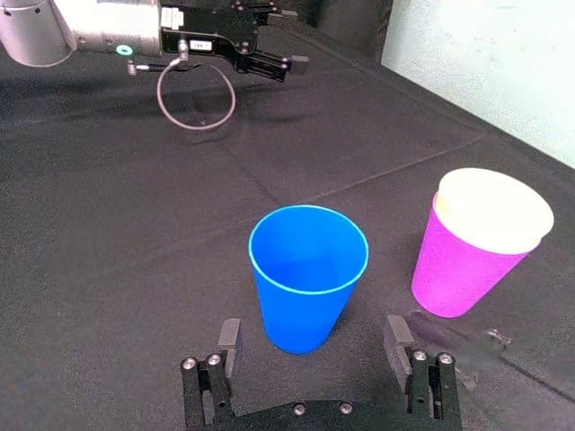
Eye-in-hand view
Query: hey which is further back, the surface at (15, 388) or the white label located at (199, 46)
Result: The white label located at (199, 46) is further.
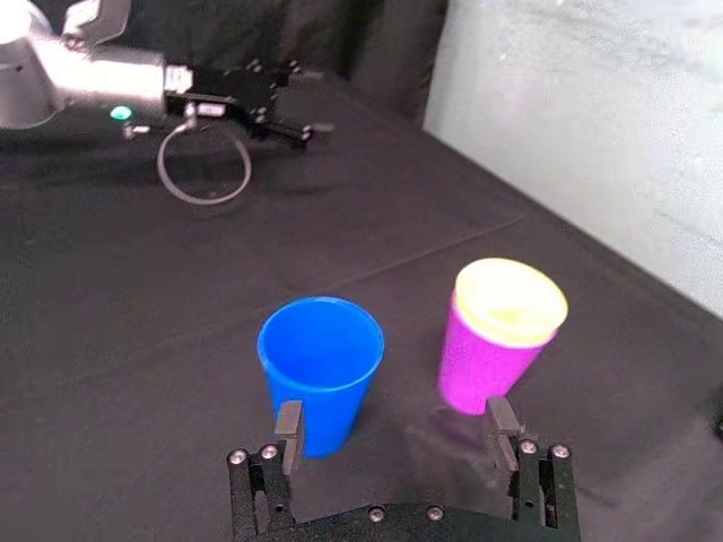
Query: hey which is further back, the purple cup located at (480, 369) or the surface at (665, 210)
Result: The surface at (665, 210) is further.
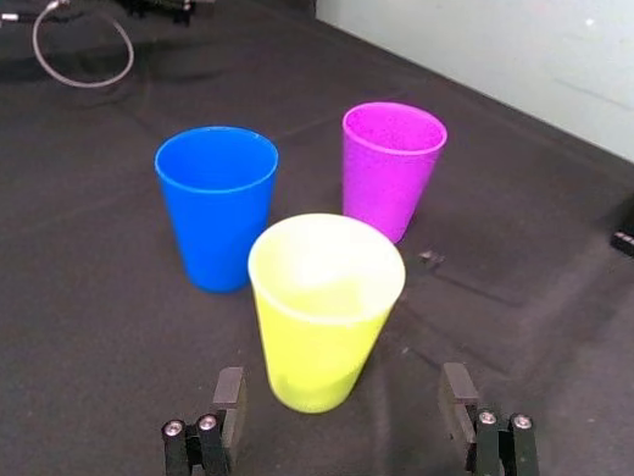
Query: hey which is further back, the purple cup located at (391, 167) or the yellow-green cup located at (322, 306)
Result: The purple cup is further.
